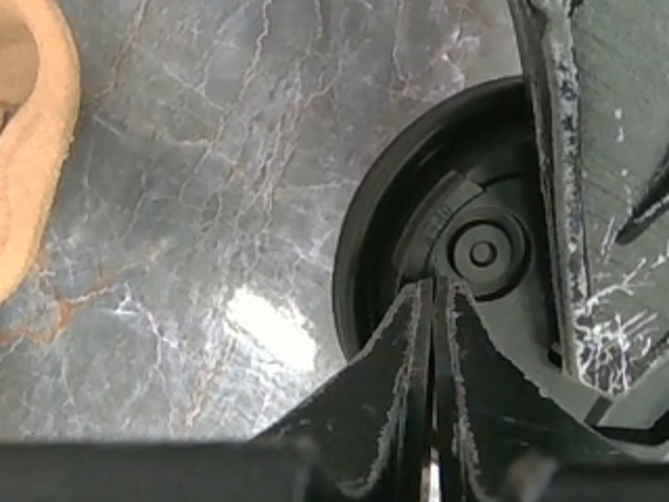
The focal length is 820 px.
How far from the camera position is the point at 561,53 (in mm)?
105

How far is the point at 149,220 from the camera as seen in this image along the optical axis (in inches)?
10.35

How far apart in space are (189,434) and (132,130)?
0.322 ft

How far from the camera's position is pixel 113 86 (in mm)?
256

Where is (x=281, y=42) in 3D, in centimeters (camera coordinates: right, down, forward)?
(-1.6, -6.4, 25.1)

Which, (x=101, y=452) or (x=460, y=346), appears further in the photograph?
(x=460, y=346)

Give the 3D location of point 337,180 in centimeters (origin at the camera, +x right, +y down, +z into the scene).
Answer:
(0.1, -2.2, 25.8)

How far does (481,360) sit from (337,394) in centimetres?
2.1

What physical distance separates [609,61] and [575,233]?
1.16 inches

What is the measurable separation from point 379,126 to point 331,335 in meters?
0.068

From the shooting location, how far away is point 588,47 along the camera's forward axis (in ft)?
0.358

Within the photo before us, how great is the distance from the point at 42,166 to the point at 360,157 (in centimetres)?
9.1

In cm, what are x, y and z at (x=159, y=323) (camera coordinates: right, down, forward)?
(-5.4, 2.2, 26.9)

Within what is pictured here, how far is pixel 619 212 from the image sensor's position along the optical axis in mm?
127

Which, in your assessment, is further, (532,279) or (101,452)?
(532,279)

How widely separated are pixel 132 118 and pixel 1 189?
0.165ft

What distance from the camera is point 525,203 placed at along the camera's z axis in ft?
0.489

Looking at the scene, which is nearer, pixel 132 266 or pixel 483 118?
pixel 483 118

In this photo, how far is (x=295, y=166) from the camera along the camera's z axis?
0.258 meters

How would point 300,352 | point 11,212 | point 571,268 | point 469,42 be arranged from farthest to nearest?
point 300,352
point 469,42
point 11,212
point 571,268

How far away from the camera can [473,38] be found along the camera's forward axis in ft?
0.814

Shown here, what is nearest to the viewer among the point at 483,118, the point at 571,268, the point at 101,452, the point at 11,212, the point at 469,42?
the point at 101,452

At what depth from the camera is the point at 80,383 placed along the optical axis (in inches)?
10.76
